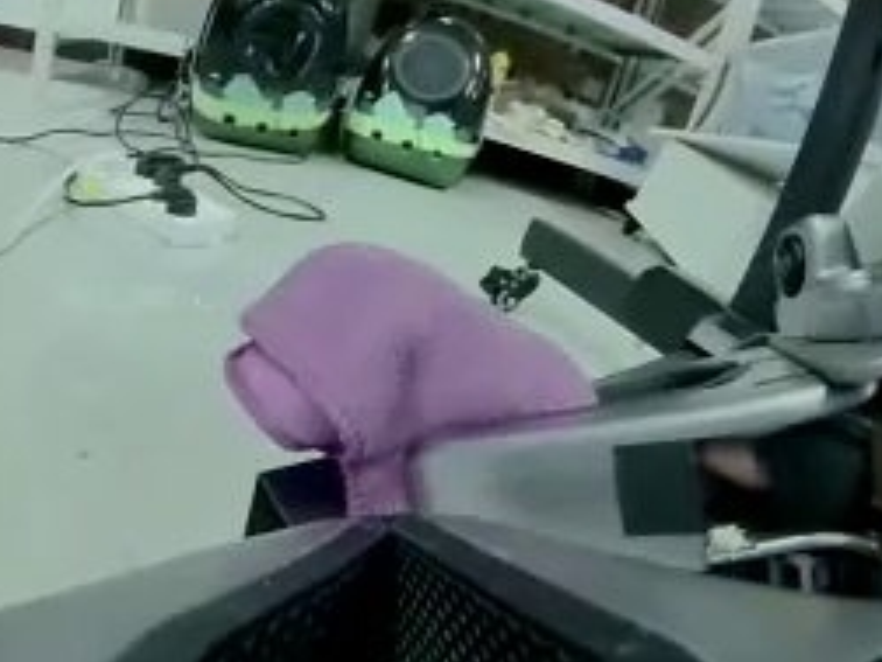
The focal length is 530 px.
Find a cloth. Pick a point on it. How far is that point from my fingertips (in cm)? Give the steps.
Where the fingertips would meet: at (408, 505), depth ≈ 11.0 cm
Cloth: at (372, 362), depth ≈ 13.1 cm
Forward = object depth - fingertip depth = 13.1 - 11.0 = 2.1 cm
Right of the fingertips ≈ -0.8 cm
Down from the fingertips ≈ -2.8 cm
Straight-line distance = sqrt(forward^2 + right^2 + down^2) = sqrt(2.1^2 + (-0.8)^2 + (-2.8)^2) = 3.6 cm
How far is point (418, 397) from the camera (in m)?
0.132
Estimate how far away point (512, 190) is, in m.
1.569
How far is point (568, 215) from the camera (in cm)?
147.1
